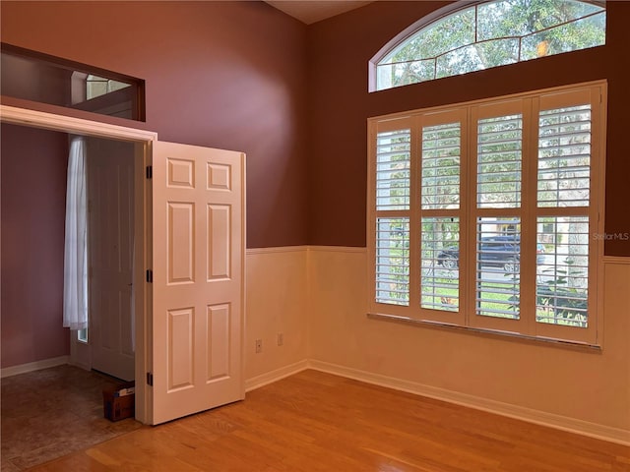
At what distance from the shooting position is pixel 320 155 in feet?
14.8

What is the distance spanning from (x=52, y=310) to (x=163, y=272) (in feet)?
7.39

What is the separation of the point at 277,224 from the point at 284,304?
0.78 meters

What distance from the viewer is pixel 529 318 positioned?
10.6ft

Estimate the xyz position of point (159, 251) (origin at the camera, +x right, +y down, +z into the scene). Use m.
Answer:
(-1.10, 0.11, 3.15)

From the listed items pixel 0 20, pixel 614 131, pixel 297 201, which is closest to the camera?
pixel 0 20

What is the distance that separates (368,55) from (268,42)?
941 mm

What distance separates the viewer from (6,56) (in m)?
2.52

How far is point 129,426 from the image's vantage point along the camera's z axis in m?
3.18

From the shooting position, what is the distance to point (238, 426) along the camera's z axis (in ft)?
10.5

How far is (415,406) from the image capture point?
3549 mm

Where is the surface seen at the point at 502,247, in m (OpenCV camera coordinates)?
(1.42, 0.09, 3.36)

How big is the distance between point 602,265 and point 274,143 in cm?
284

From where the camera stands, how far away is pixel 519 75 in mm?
3322

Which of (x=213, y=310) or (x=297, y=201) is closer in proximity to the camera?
(x=213, y=310)

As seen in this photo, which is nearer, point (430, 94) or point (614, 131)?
point (614, 131)

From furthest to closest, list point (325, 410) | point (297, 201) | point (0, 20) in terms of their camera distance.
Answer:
point (297, 201) → point (325, 410) → point (0, 20)

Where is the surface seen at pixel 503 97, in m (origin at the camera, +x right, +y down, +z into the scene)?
(1.43, -1.05, 3.36)

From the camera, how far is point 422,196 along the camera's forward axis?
3.74 meters

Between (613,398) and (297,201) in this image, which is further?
(297,201)

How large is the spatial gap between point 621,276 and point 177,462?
122 inches

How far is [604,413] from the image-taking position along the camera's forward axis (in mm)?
3020

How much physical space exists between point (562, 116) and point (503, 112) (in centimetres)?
41
